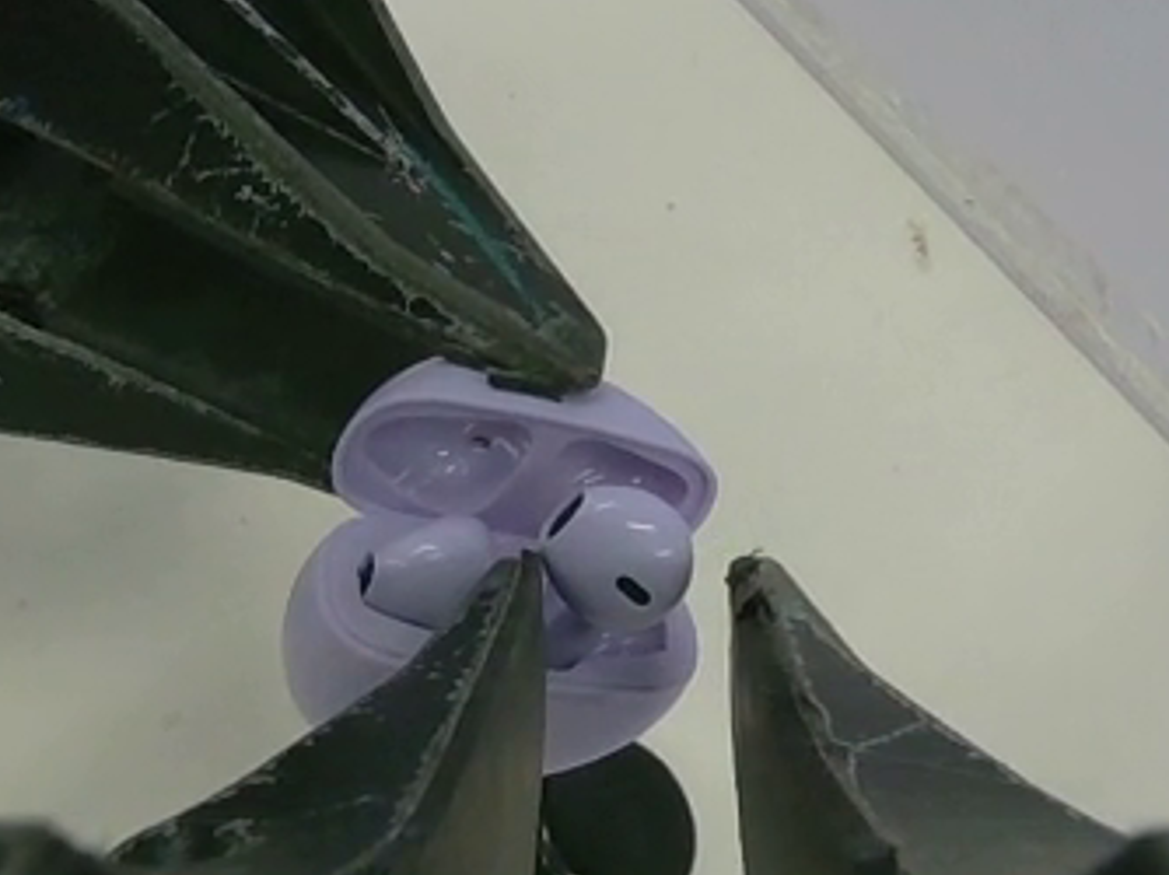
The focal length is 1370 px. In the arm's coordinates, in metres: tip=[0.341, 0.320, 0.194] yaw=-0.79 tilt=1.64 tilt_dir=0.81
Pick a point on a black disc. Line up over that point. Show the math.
Black disc: at (610, 817)
Spot straight below the gripper: (614, 610)
Gap right in the image ≈ 0.073 m
Gap up in the image ≈ 0.063 m (measured parallel to the ground, though from here the point appears below the landing spot)
Image right, in the arm's axes = (cos(yaw), sin(yaw)) = (cos(-0.79), sin(-0.79)) = (0.704, -0.710)
Image up, in the arm's axes = (-sin(yaw), cos(yaw)) = (0.710, 0.704)
Move = gap right × image right + gap up × image up = 0.073 × (0.704, -0.710) + 0.063 × (0.710, 0.704) = (0.096, -0.007) m
Goal = tip + move = (0.341, 0.320) + (0.096, -0.007) = (0.437, 0.313) m
Length of the move = √(0.096² + (-0.007)²) = 0.096 m
Lined up before the move (within 0.02 m)? 0.096 ≥ 0.02, so no
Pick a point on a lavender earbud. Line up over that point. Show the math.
Lavender earbud: at (418, 579)
Spot straight below the gripper: (614, 610)
Gap right in the image ≈ -0.022 m
Gap up in the image ≈ 0.001 m
Image right, in the arm's axes = (cos(yaw), sin(yaw)) = (cos(-0.79), sin(-0.79)) = (0.704, -0.710)
Image up, in the arm's axes = (-sin(yaw), cos(yaw)) = (0.710, 0.704)
Move = gap right × image right + gap up × image up = -0.022 × (0.704, -0.710) + 0.001 × (0.710, 0.704) = (-0.015, 0.016) m
Goal = tip + move = (0.341, 0.320) + (-0.015, 0.016) = (0.326, 0.336) m
Length of the move = √((-0.015)² + 0.016²) = 0.022 m
Lined up before the move (within 0.02 m)? 0.022 ≥ 0.02, so no
